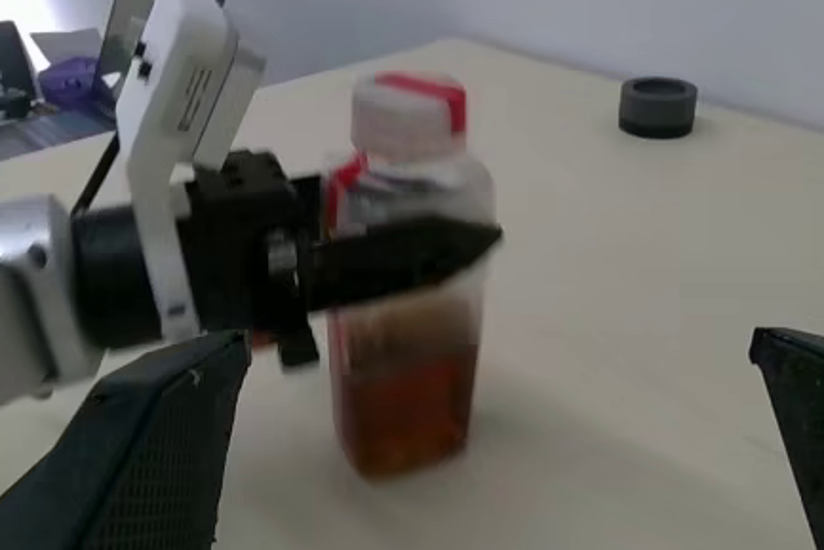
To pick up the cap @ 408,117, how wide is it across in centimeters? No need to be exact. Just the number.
4

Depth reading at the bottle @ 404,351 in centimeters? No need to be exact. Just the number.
26

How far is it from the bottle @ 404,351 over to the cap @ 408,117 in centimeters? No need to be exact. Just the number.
8

